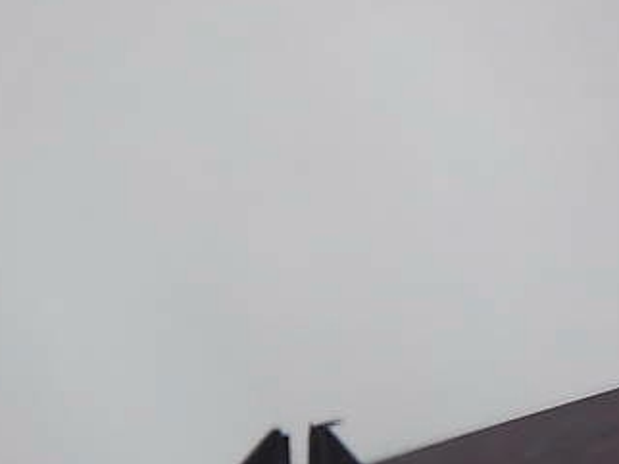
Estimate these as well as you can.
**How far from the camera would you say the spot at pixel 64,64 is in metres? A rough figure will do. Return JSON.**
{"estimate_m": 0.75}

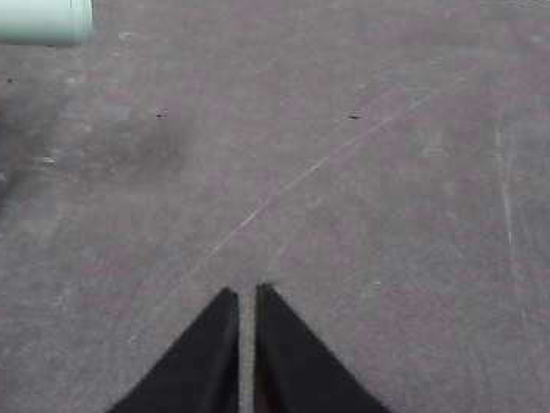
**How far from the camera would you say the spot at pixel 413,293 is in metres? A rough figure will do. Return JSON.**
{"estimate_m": 0.33}

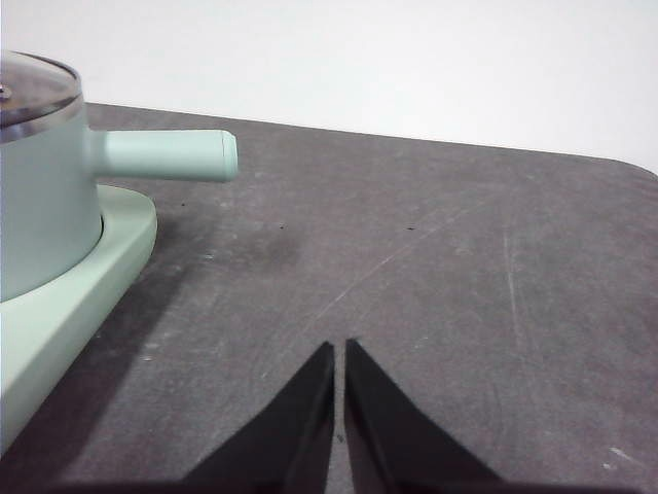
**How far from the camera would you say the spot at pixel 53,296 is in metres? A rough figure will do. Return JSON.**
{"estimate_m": 0.24}

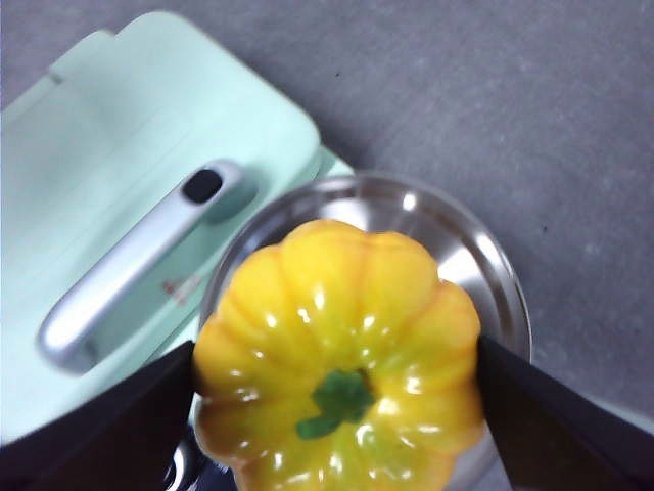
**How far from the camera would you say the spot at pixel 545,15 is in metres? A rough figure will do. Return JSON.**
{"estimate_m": 0.44}

